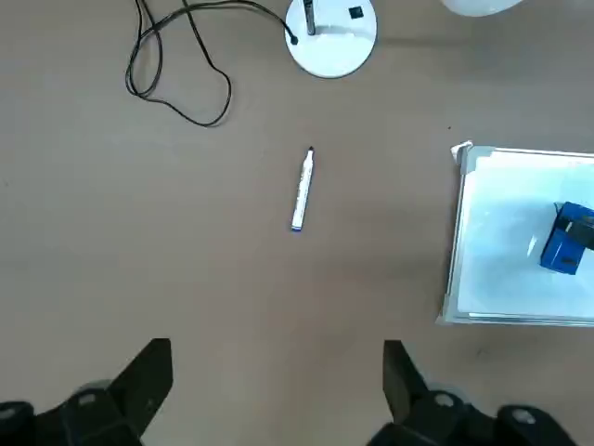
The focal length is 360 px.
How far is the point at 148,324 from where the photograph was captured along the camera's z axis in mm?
614

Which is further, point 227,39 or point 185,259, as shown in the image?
point 185,259

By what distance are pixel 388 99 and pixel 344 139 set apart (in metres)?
0.092

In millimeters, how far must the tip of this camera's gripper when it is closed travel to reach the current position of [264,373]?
518

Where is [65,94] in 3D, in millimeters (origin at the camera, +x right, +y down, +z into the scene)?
(-363, -208, 555)

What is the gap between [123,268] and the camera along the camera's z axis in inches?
23.56

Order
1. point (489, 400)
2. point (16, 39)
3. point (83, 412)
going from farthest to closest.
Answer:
point (489, 400) > point (16, 39) > point (83, 412)

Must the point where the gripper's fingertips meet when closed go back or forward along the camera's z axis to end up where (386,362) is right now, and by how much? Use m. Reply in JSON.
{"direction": "back", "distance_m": 0.025}

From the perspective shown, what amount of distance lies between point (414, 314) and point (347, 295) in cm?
12.2

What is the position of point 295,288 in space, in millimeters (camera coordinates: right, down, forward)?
(-5, 102, 608)

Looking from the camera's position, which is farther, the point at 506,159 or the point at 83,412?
the point at 506,159

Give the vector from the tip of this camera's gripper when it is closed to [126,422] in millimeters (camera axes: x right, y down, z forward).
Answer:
(-31, -7, -75)

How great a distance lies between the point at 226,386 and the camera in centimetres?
63.2

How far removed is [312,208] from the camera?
1.932 ft

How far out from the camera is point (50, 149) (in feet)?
1.861

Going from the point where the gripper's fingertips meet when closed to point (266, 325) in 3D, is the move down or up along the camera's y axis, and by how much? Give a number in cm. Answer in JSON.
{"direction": "down", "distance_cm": 11.6}

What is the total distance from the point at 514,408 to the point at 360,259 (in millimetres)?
512

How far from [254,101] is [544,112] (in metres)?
0.462

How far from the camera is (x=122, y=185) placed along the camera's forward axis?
22.77 inches

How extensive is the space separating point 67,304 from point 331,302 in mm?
449

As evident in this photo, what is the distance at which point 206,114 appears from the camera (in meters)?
0.564

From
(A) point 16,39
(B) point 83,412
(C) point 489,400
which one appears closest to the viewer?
(B) point 83,412

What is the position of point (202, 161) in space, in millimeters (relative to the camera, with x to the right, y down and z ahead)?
(-153, -107, 575)

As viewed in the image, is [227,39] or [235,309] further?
[235,309]

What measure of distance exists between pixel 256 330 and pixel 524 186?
19.88 inches

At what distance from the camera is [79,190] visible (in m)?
0.578

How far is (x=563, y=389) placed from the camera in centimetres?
64.6
